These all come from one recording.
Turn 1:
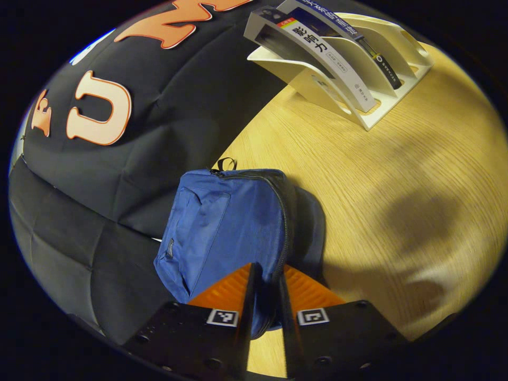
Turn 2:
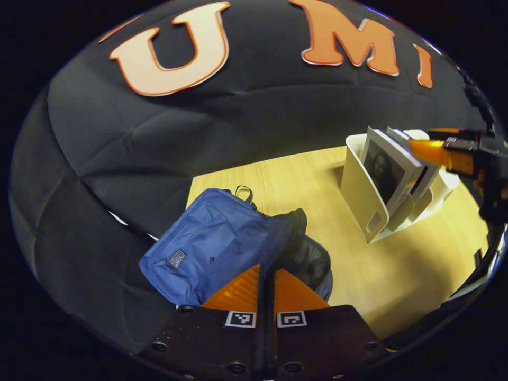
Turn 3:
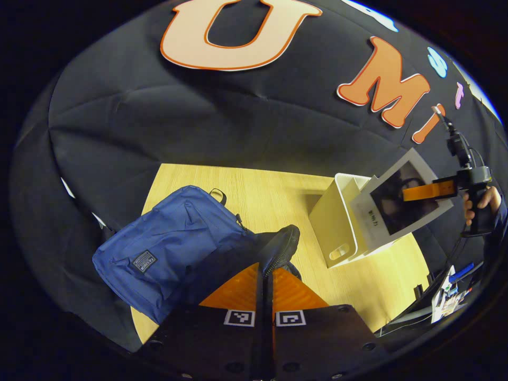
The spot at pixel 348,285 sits 37.7 centimetres from the camera.
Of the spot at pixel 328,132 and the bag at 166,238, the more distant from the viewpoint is the spot at pixel 328,132.
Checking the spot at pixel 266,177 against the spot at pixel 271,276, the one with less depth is the spot at pixel 271,276.
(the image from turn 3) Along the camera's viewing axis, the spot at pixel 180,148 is 50.5 centimetres out.
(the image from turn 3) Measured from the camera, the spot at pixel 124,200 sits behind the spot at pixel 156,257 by 27.4 centimetres.
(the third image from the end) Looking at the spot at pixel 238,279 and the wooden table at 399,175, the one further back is the wooden table at 399,175.
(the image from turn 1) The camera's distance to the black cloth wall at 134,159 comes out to 53.0 centimetres.
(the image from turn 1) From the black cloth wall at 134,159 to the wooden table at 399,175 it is 75.7 centimetres.
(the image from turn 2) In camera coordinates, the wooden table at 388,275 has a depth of 27.2 centimetres.
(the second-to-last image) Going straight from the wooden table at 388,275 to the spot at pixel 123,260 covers 88.3 centimetres.
